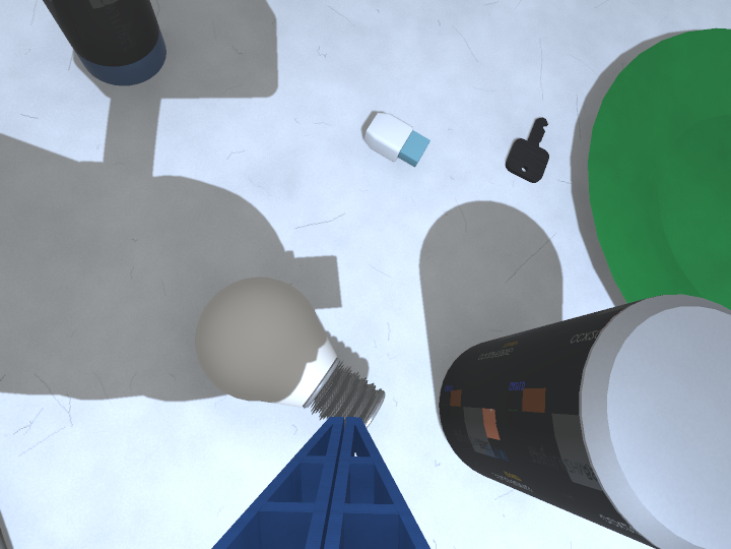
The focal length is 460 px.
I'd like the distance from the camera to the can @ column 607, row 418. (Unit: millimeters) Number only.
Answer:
109
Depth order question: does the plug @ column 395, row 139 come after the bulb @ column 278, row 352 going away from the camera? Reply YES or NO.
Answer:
YES
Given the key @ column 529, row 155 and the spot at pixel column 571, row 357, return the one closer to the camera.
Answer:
spot at pixel column 571, row 357
